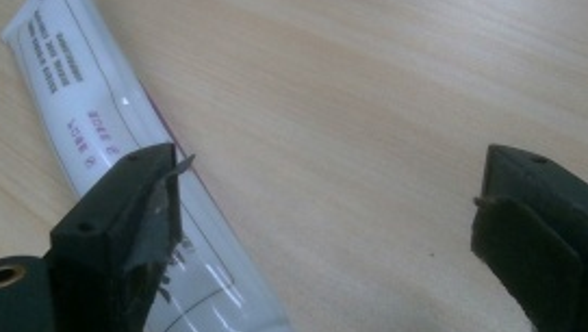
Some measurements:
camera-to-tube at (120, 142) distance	0.132 m
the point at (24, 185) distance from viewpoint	0.159 m
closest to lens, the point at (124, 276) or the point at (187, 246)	The point at (124, 276)
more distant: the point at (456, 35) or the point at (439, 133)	The point at (456, 35)
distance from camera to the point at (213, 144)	0.165 m
